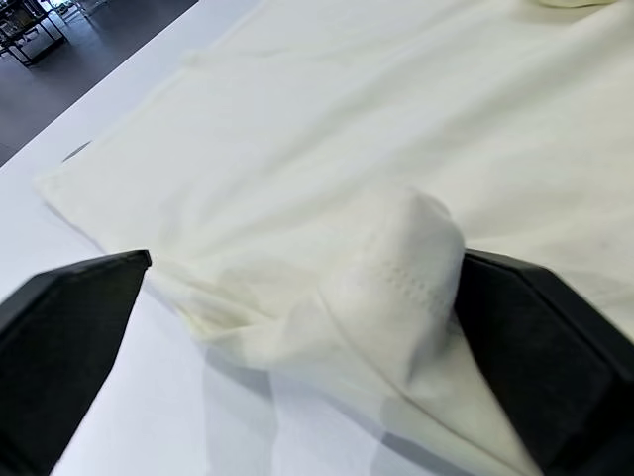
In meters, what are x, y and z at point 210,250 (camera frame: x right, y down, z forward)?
(-0.054, -0.001, 0.152)

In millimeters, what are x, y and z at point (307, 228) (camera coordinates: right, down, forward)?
(-4, -11, 136)

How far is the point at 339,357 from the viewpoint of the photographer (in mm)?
69

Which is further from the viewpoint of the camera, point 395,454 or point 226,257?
point 226,257

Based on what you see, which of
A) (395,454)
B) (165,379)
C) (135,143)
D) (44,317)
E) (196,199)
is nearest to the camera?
(44,317)

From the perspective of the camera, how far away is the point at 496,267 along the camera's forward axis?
67mm

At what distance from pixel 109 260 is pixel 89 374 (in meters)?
0.028

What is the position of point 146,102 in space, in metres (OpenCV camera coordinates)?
(-0.171, -0.150, 0.303)

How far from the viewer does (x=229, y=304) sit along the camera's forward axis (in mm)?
126

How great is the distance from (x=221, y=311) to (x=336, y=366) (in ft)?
0.231

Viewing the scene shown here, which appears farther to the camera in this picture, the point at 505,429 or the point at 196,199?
the point at 196,199

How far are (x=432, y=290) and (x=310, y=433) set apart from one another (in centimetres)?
6.7

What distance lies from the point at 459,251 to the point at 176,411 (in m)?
0.119

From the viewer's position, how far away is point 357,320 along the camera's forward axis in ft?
0.219

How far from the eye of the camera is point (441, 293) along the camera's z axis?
71 mm

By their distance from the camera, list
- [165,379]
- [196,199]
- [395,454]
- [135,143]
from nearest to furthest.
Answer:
1. [395,454]
2. [165,379]
3. [196,199]
4. [135,143]

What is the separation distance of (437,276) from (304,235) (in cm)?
7.3

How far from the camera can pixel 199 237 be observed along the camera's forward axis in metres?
0.162

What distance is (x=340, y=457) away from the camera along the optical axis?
94mm

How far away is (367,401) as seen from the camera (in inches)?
3.04

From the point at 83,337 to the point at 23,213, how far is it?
28.1 centimetres

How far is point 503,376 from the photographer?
66 mm

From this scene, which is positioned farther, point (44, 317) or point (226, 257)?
point (226, 257)
